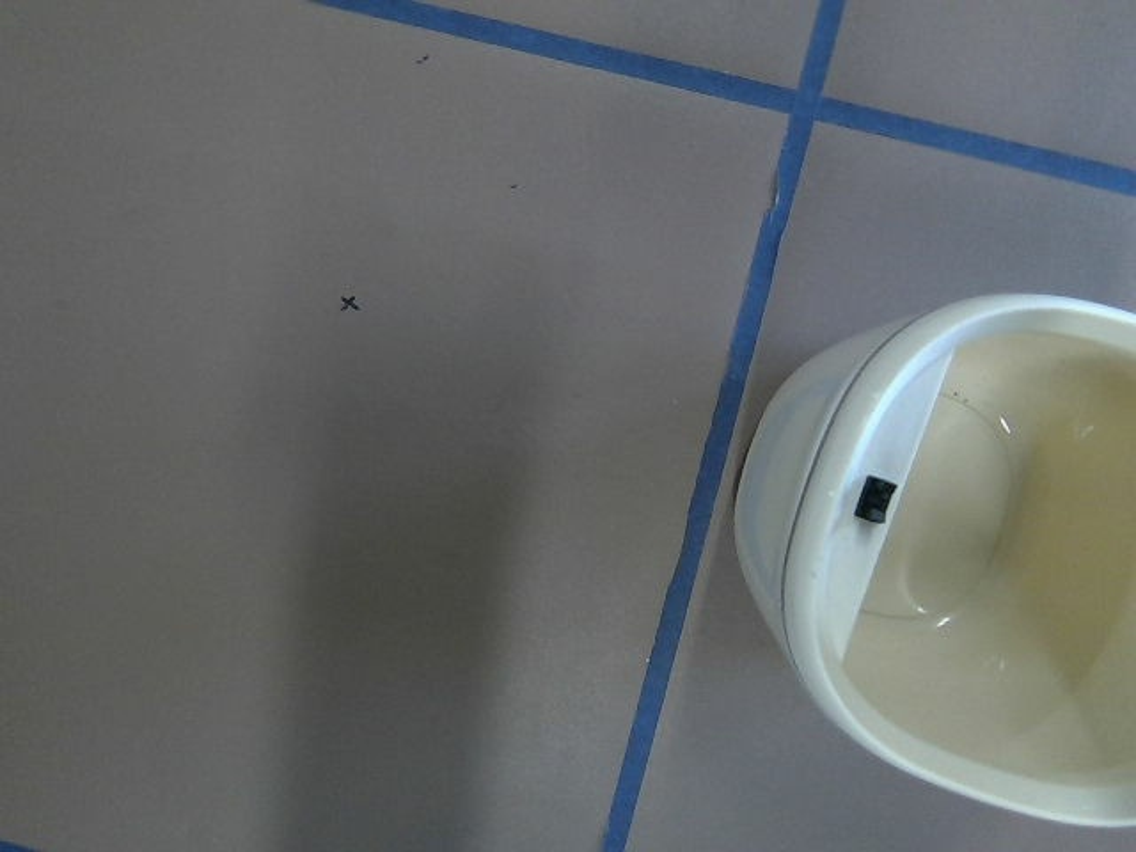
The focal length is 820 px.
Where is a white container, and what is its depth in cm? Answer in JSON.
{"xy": [961, 631], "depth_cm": 33.8}
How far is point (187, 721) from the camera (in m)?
0.365
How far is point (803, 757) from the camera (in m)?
0.357
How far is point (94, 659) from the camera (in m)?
0.365
